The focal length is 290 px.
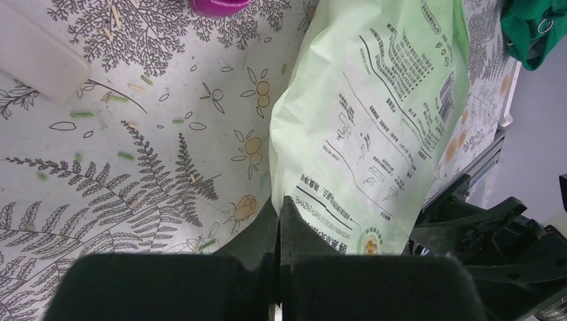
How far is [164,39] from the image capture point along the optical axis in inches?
5.29

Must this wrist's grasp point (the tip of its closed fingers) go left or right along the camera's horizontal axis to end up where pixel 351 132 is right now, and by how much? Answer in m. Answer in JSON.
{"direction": "right", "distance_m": 0.049}

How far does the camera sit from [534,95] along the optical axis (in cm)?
57.8

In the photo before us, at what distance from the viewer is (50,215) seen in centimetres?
12.5

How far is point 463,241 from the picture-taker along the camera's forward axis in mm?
321

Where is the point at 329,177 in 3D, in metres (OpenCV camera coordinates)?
(0.030, 0.009, 0.195)

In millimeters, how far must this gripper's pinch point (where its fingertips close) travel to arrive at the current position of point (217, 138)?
54

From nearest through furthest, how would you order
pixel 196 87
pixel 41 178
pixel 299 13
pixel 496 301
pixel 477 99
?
pixel 41 178 → pixel 196 87 → pixel 299 13 → pixel 496 301 → pixel 477 99

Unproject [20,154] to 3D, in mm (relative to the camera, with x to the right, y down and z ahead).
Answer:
(-105, -3, 112)

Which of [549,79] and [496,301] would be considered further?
[549,79]

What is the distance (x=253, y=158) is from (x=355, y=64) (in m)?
0.091

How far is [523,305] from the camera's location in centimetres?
23.5

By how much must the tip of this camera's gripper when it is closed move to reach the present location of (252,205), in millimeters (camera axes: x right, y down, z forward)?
(-21, 11, 53)

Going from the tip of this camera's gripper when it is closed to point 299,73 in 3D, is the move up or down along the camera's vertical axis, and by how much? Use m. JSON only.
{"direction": "up", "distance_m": 0.065}

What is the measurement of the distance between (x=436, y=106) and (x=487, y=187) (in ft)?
1.736

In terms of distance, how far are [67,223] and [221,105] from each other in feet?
0.308

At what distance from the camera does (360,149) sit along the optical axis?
0.714ft

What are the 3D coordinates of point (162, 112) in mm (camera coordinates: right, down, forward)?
(-61, -26, 143)

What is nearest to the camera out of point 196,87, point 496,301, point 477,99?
point 196,87

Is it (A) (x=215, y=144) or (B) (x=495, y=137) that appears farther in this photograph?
(B) (x=495, y=137)

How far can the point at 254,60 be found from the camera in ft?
0.555

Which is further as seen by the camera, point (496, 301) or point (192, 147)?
point (496, 301)

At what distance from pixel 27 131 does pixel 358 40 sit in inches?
7.04

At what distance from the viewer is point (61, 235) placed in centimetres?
13.0

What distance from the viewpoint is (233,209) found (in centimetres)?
19.2

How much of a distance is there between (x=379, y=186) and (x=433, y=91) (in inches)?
4.05

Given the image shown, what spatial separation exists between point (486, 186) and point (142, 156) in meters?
0.751
